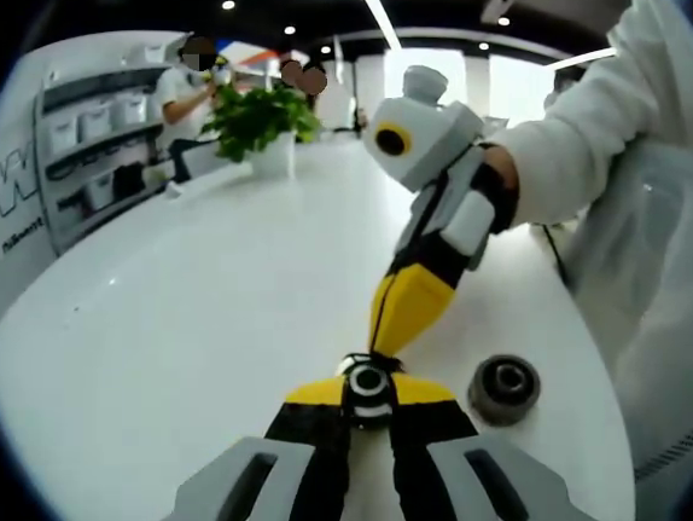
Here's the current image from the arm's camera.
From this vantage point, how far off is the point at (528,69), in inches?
Approximately 113.1 in.
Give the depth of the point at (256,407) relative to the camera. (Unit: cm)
Approximately 12.7 cm.
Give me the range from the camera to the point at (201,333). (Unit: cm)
Approximately 18.2 cm.
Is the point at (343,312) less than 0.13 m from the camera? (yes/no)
No.
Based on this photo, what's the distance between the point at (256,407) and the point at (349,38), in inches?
Approximately 206.3 in.
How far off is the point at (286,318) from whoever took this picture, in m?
Approximately 0.195 m.
